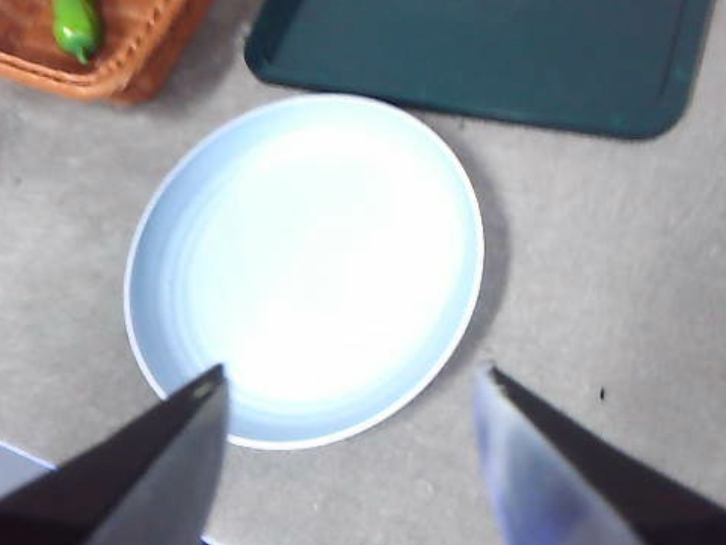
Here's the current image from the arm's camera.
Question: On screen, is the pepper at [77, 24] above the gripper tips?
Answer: Yes

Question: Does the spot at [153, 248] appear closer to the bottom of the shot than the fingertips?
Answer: No

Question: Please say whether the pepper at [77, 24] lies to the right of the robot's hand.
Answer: No

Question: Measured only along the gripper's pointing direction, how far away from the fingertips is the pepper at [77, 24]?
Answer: 363 millimetres

